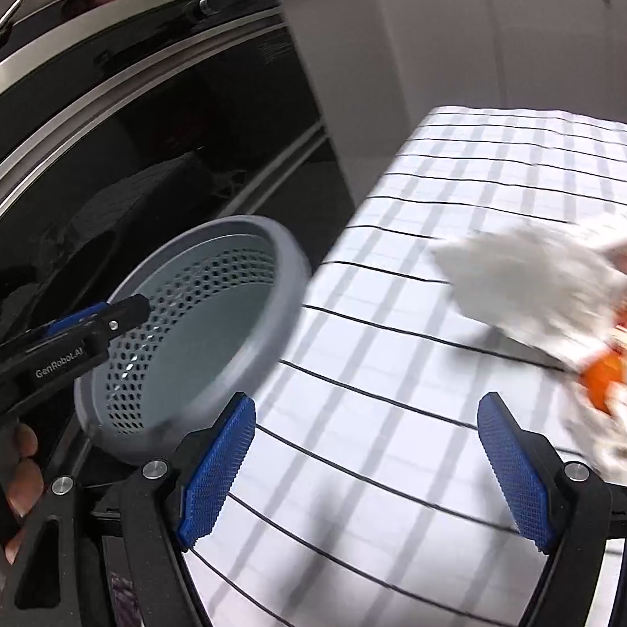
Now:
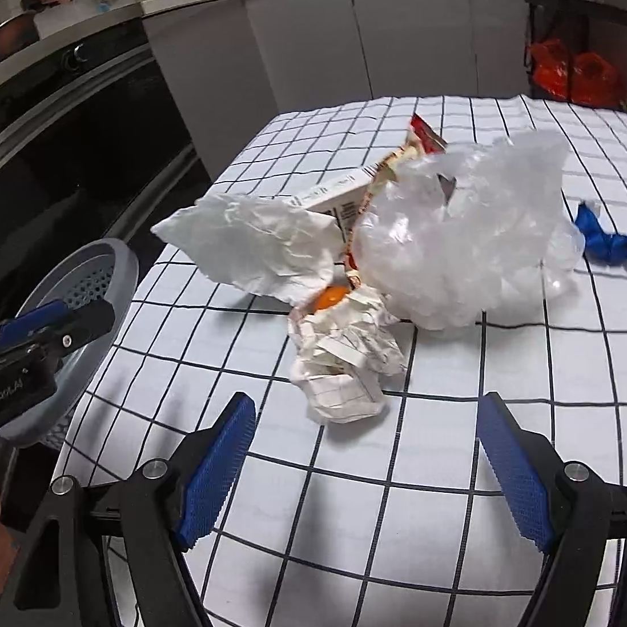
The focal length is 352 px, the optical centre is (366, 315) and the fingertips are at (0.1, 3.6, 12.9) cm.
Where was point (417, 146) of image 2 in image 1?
out of view
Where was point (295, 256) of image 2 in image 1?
[584, 312]
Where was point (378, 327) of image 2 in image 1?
out of view
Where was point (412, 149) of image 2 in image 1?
out of view
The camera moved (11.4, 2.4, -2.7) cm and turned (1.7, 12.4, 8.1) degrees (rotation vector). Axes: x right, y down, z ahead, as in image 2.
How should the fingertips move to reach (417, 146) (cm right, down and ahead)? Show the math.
Match in image 1: out of view, so can't triangulate
Depth ≈ 16.8 cm
Right of the camera ≈ 2.7 cm
Down from the camera ≈ -8.9 cm
From the fingertips = (right, down, depth) - fingertips = (2.7, -8.9, 16.8) - (0.1, 3.6, 12.9) = (2.6, -12.5, 3.9) cm
If I closed now, would that point be between the fingertips? no
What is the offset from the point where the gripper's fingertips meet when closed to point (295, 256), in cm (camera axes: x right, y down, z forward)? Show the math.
Match in image 1: (584, 312)
Lens distortion: too large to triangulate
Depth ≈ 20.0 cm
Right of the camera = (x - centre x) · depth / focal length = (295 - 366) · 20.0 / 352 = -4.0 cm
Down from the camera = (y - centre y) · depth / focal length = (256 - 315) · 20.0 / 352 = -3.4 cm
From the fingertips = (right, down, depth) - fingertips = (-4.0, -3.4, 20.0) - (0.1, 3.6, 12.9) = (-4.1, -7.0, 7.1) cm
If I closed now, would that point be between the fingertips? no
